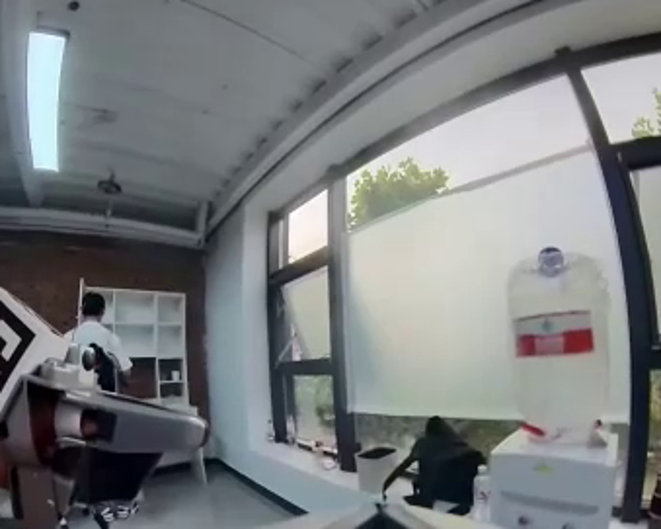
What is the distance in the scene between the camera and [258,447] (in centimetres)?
214.7

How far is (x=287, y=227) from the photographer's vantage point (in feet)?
9.802

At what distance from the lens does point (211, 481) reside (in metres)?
2.287

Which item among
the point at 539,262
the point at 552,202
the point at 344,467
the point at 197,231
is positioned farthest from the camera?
the point at 197,231

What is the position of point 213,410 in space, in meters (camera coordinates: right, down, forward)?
(-1.346, 1.511, 2.919)

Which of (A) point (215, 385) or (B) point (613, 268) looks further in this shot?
(A) point (215, 385)

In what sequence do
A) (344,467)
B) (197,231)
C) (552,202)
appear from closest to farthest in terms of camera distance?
(552,202) < (344,467) < (197,231)

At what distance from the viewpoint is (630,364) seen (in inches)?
27.35

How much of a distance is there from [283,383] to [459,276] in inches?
70.76

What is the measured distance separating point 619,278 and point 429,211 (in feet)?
3.460

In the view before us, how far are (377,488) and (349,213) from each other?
73.27 inches

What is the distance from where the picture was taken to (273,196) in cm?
282.2

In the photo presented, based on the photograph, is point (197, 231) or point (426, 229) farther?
point (197, 231)

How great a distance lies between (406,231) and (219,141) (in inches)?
69.47

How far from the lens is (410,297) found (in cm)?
167.7

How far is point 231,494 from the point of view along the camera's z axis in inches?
77.62

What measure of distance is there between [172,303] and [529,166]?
3276 millimetres

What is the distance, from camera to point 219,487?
2148mm

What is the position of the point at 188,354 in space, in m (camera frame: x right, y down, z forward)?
(-1.621, 0.913, 3.125)

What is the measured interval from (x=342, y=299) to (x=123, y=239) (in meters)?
2.602

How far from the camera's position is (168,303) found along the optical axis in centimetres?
302.3

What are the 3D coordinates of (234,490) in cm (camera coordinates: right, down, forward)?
(-93.6, 188.3, 206.2)
